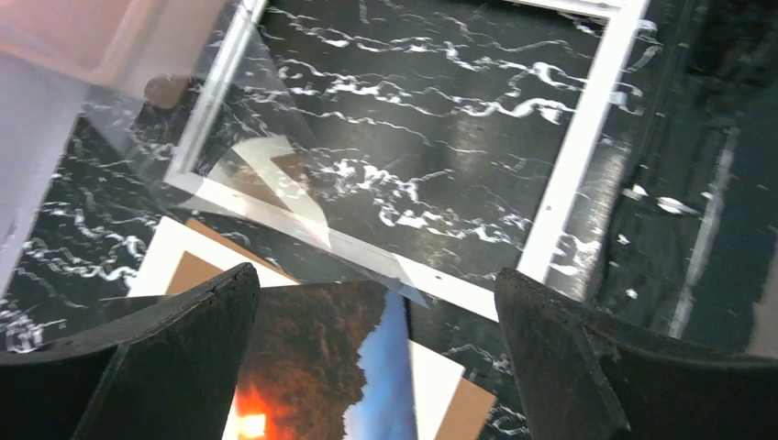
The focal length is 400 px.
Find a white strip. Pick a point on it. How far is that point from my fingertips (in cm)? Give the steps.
Where the fingertips would meet: at (375, 271), depth ~ 14.9 cm
White strip: at (614, 49), depth ~ 38.4 cm
Forward = object depth - fingertip depth = 38.4 - 14.9 = 23.5 cm
Right of the fingertips ~ 23.0 cm
Down from the fingertips ~ -18.8 cm
Distance = sqrt(forward**2 + right**2 + down**2) = sqrt(23.5**2 + 23.0**2 + (-18.8)**2) = 37.9 cm
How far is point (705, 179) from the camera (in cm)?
36.1
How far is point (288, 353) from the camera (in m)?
0.430
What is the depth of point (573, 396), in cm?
8.9
